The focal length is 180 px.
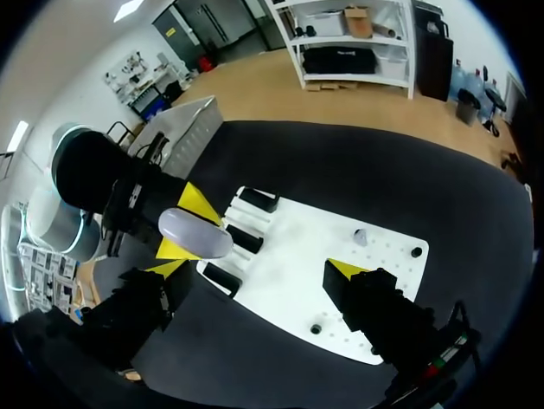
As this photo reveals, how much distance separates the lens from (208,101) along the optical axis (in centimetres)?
37.7

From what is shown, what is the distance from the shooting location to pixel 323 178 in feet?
0.871

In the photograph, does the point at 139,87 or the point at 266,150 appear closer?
the point at 266,150

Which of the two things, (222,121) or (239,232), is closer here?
(239,232)

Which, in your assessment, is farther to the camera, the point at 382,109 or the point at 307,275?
the point at 382,109

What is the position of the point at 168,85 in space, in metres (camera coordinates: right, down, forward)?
(-2.601, -3.016, 3.364)

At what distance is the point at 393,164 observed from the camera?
0.758ft

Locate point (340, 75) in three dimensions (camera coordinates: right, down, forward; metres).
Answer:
(0.691, -1.248, 1.381)

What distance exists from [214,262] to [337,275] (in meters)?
0.213

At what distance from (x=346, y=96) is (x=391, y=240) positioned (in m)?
1.718

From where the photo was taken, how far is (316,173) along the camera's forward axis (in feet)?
0.898

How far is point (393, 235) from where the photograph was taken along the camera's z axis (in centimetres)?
18.7

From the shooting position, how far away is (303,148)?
1.006ft

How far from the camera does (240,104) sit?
1.968 metres

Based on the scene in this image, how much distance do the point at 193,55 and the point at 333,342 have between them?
223.02 inches

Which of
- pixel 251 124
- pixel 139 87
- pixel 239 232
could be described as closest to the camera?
pixel 239 232

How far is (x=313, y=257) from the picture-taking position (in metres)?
0.214

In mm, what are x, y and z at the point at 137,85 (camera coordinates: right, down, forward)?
(-3266, -2920, 2865)

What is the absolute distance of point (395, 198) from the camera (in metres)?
0.210

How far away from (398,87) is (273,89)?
1.442 metres

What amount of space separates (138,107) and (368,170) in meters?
4.560

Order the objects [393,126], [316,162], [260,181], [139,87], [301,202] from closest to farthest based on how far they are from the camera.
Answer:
[301,202] < [316,162] < [260,181] < [393,126] < [139,87]
